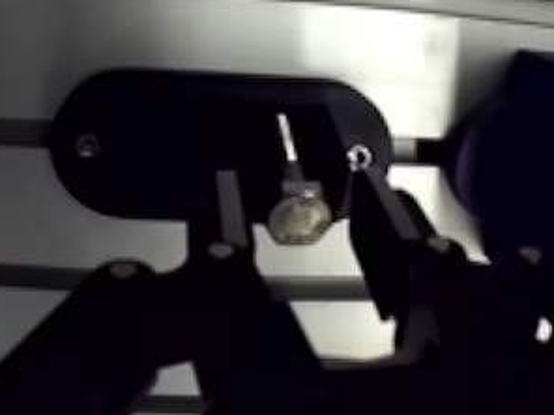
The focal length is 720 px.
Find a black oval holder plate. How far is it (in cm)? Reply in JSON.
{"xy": [154, 126], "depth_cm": 21.1}
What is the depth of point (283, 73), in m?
0.218
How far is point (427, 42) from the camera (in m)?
0.216
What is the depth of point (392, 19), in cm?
21.5
